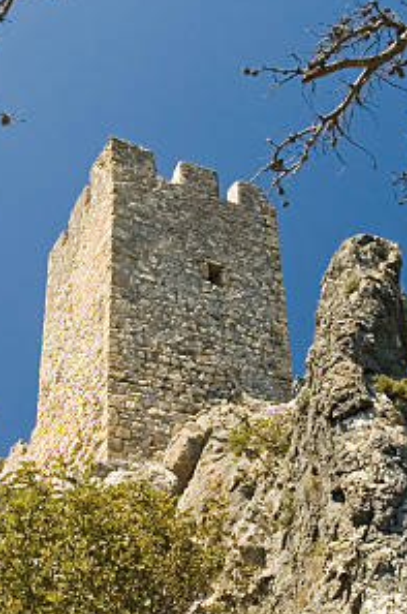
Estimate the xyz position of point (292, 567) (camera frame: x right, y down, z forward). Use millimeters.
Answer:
(883, 2581, 10363)

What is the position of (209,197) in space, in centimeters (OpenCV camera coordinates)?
(12, -221, 2182)

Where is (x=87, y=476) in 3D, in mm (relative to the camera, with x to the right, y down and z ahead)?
(-1025, 1500, 9290)

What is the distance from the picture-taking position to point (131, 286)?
63.8ft

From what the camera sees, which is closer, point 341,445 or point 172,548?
point 172,548

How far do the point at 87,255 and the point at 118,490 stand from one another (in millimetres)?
12407

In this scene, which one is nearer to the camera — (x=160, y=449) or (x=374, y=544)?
(x=374, y=544)

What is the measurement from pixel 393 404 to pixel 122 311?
28.8ft

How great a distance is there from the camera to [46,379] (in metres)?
21.7

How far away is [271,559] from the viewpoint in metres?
11.0

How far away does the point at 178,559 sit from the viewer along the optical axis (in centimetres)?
842

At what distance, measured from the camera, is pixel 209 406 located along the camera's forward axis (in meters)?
18.6

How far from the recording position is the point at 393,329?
40.3 feet

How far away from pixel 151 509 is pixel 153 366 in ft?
32.1

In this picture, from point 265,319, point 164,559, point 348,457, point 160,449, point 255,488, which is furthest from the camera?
point 265,319

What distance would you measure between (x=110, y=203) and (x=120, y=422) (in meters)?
4.79

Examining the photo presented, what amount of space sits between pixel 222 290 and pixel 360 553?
1147 centimetres

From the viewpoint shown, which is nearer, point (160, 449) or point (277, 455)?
point (277, 455)

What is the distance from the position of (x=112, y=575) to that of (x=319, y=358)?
4697 millimetres

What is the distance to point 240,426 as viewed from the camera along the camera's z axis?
582 inches

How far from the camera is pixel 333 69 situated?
25.2ft

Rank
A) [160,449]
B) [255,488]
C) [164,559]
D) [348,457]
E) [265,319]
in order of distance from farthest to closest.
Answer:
[265,319], [160,449], [255,488], [348,457], [164,559]

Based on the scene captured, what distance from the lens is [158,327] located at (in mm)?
19178
